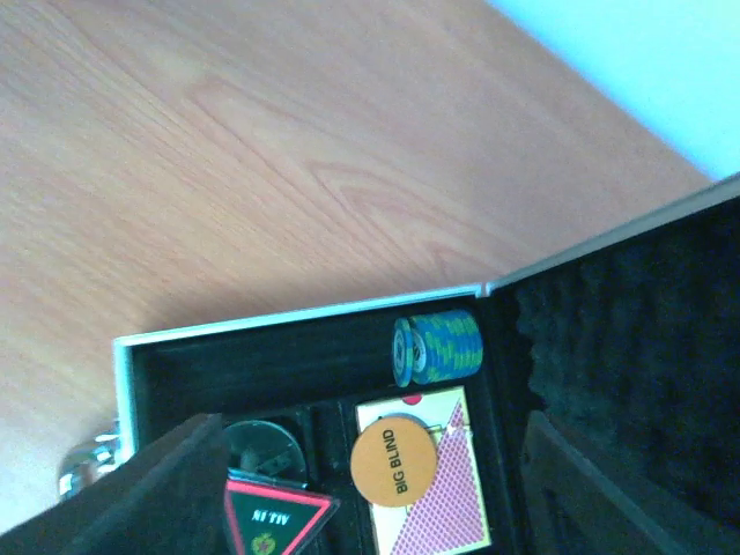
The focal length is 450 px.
Query: Work out how far pixel <628, 79> is from the camera's viewpoint.
Result: Approximately 352 mm.
Query: Estimate the true distance between pixel <541, 43> and pixel <169, 375>.
Result: About 360 mm, straight-line.
Query: Check: pixel <169, 375> nearer than 100 mm to camera? True or false?
Result: false
Query: How far is pixel <152, 98> to pixel <184, 313>?
Result: I get 139 mm.
Query: i need the depth for pixel <712, 34>
Result: Maybe 294 mm.
Query: Is pixel <668, 198> farther from the camera than pixel <184, 313>? True or false?
Result: true
